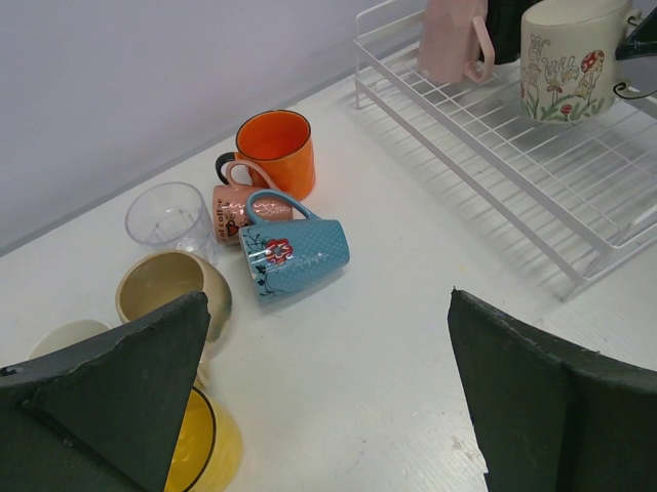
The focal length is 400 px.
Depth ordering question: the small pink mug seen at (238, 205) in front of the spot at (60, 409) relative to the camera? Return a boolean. False
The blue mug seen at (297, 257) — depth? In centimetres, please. 39.5 cm.
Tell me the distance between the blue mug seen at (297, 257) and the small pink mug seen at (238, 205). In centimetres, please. 10.0 cm.
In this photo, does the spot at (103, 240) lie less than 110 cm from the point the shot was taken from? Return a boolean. True
